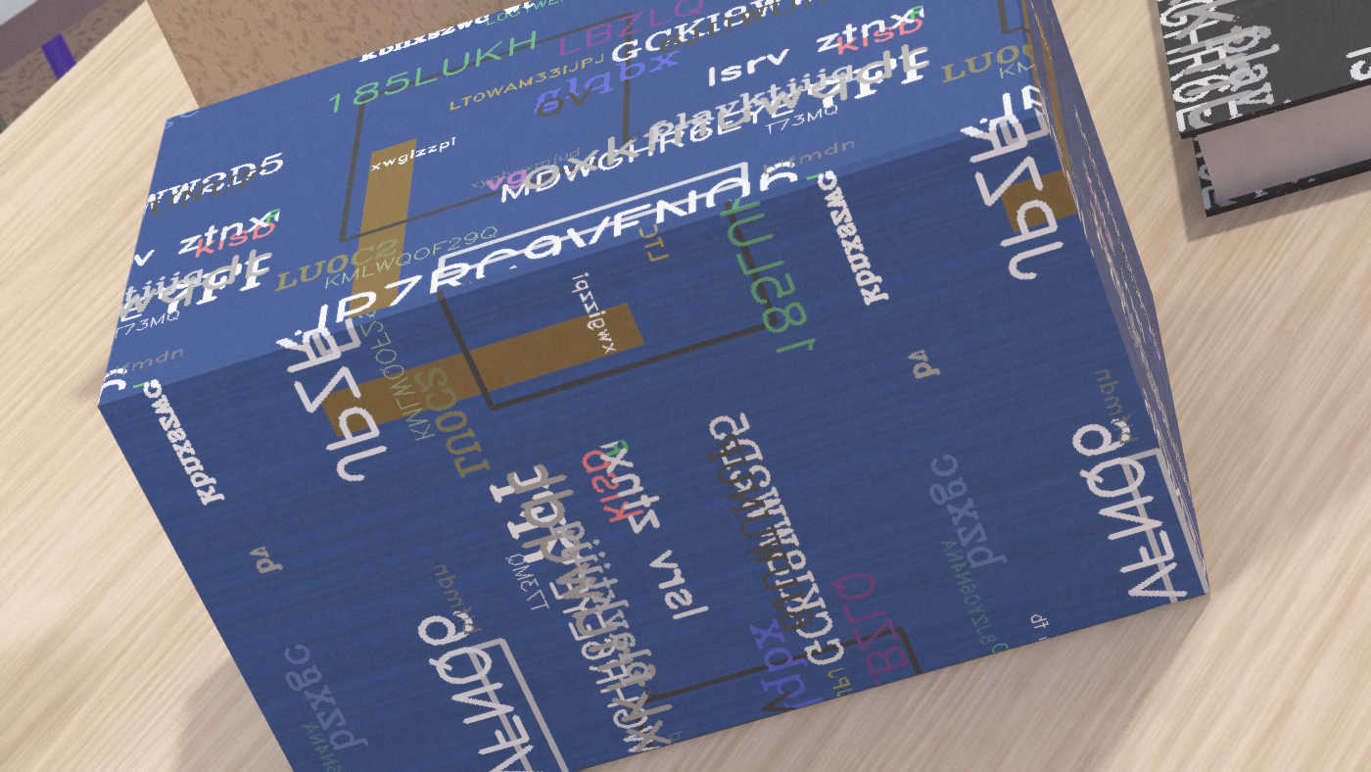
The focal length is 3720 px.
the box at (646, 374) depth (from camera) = 44 cm
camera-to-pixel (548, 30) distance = 48 cm
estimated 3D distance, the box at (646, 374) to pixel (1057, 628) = 6 cm
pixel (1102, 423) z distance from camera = 44 cm
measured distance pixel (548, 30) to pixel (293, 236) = 5 cm
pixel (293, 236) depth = 46 cm
